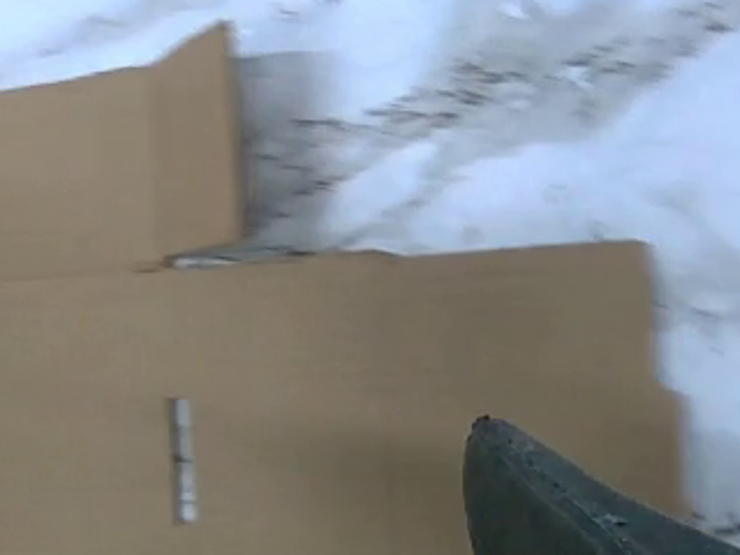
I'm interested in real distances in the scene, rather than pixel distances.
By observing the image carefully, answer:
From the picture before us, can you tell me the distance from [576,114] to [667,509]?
80 millimetres

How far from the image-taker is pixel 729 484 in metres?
0.20

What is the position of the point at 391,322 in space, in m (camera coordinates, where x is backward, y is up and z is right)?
(-0.220, -0.010, 0.004)

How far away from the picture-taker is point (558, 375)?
0.683ft

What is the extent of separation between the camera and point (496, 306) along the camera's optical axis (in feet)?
0.70

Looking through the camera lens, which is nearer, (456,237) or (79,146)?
(456,237)

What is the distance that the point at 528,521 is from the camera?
117 millimetres

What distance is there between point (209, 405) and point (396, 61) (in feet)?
0.29

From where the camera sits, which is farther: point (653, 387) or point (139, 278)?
point (139, 278)

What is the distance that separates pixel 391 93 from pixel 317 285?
45mm

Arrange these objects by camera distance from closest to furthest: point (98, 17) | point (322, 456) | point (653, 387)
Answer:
1. point (653, 387)
2. point (322, 456)
3. point (98, 17)

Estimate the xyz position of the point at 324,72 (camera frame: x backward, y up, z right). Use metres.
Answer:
(-0.227, 0.046, -0.011)

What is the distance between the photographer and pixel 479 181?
0.21 meters

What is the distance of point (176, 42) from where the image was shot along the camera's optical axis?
239 millimetres

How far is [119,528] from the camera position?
0.786 ft

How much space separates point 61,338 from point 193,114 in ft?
0.22

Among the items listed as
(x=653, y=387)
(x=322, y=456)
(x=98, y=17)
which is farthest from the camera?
(x=98, y=17)

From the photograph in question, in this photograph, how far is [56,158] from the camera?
0.818 feet

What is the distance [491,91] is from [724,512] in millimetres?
95

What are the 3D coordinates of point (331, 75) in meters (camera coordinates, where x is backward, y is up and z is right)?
(-0.226, 0.045, -0.009)

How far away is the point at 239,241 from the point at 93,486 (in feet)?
0.24

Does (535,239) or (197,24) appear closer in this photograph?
(535,239)

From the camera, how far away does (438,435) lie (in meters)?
0.21
